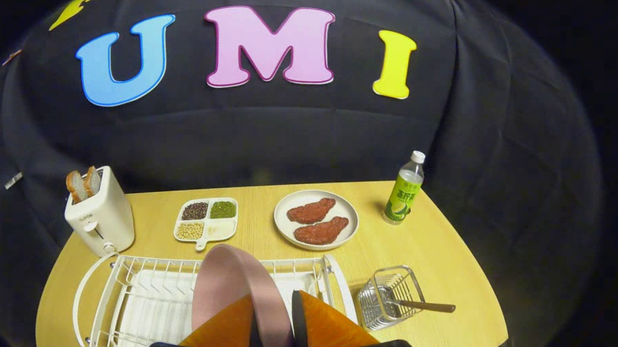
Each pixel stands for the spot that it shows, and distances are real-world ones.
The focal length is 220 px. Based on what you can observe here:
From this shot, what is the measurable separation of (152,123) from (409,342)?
2.711 feet

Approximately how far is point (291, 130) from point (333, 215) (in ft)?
1.00

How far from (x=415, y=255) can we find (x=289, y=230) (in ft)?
1.01

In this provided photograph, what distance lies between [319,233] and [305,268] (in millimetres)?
101

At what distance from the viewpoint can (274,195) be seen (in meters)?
0.60

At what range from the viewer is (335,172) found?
30.74 inches

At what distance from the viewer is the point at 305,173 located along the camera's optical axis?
742 mm

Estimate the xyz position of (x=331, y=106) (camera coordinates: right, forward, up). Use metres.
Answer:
(0.071, 0.643, 0.232)

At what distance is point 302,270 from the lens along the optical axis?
391mm

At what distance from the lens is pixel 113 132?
1.479 feet

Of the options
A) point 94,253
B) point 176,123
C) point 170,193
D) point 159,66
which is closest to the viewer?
point 94,253

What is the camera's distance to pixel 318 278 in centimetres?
37.0

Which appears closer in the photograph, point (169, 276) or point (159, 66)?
point (169, 276)

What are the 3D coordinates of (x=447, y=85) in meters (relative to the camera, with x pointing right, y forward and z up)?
(0.579, 0.726, 0.443)

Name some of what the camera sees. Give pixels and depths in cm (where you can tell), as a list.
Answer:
- pink plate [231, 277]
- wire basket [389, 294]
- white dish rack [139, 294]: 27.3 cm
- spoon [423, 305]

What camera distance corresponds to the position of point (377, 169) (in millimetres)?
839

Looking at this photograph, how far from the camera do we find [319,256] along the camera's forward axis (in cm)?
43.3

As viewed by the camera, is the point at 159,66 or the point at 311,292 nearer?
the point at 311,292
